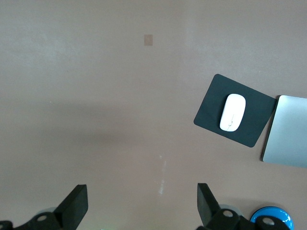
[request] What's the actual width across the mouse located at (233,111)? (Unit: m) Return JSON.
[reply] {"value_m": 0.060}
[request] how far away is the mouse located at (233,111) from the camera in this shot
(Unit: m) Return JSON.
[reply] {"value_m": 0.530}
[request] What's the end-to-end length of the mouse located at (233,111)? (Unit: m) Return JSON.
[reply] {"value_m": 0.111}
